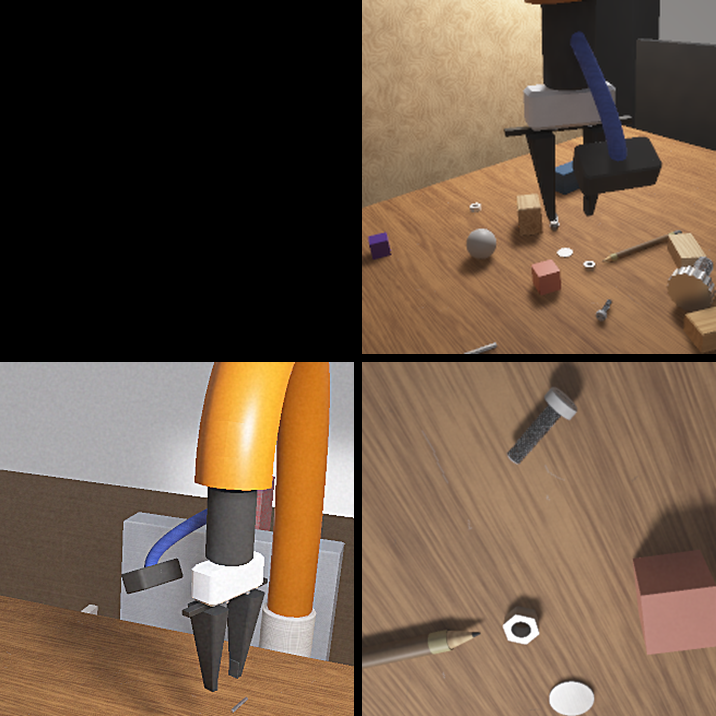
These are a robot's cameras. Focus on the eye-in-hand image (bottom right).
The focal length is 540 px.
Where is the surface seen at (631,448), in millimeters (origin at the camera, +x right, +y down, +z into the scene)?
(33, -32, 190)

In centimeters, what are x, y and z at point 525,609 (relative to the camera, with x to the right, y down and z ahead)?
(-0.5, 2.9, 22.2)

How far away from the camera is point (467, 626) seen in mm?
229

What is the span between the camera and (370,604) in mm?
226

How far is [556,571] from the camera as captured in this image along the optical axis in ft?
0.705

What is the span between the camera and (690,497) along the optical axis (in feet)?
0.648

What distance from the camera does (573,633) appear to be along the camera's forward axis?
228 millimetres

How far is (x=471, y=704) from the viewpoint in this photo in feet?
0.818

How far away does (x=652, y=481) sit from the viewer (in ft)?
0.641

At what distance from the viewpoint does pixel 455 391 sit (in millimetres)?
184

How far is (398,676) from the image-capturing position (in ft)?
0.798

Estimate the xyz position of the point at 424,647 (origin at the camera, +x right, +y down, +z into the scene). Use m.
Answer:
(-0.047, 0.044, 0.224)
